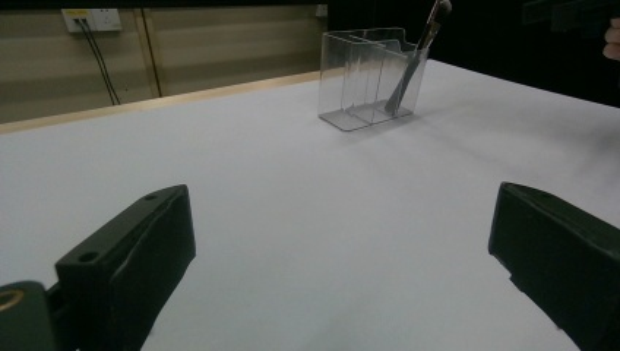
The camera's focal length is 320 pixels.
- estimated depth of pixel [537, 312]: 18.7 cm
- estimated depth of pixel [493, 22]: 88.1 cm
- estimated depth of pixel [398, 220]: 24.9 cm
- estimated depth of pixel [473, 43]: 94.3 cm
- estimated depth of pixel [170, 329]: 16.7 cm
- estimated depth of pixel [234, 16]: 146.8 cm
